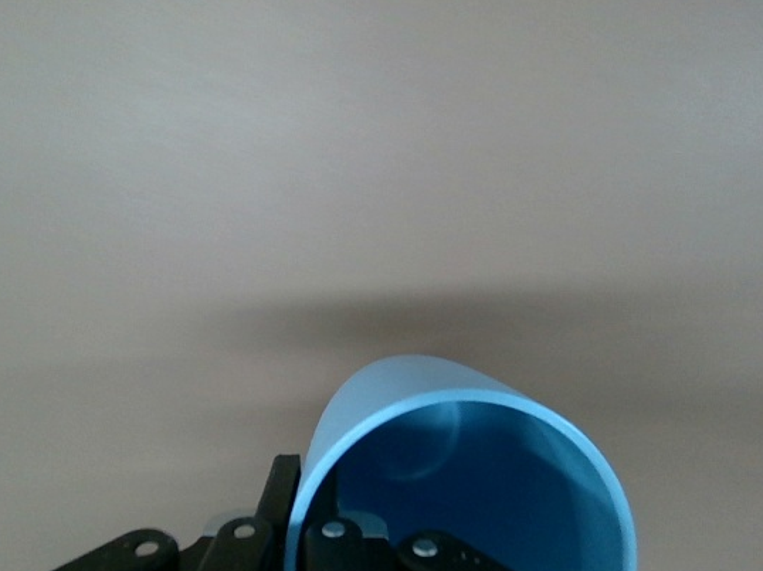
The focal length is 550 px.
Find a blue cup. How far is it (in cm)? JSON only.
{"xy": [433, 445], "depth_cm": 23.8}
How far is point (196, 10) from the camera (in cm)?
28.7
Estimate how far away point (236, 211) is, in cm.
30.7
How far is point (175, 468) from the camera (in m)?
0.33
